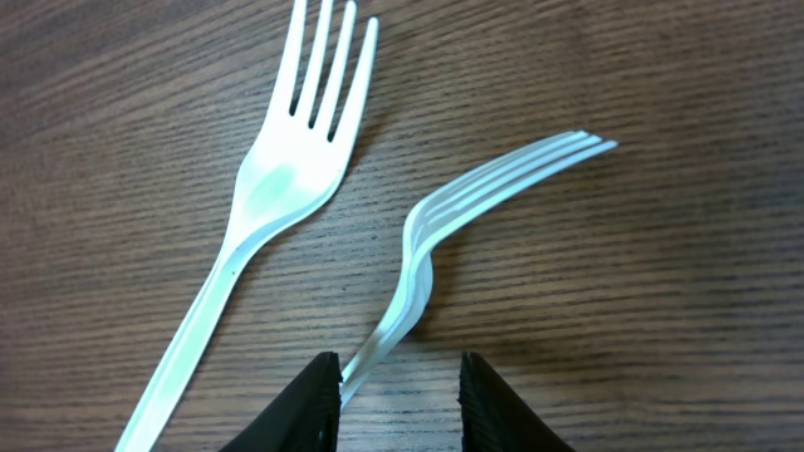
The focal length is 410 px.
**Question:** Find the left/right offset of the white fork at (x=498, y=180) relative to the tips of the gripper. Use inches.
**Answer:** right by 1 inch

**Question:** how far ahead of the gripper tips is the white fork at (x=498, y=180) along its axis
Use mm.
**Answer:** approximately 25 millimeters

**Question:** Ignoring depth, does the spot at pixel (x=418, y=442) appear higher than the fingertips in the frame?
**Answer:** no

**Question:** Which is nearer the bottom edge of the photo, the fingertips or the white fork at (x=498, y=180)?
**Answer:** the fingertips

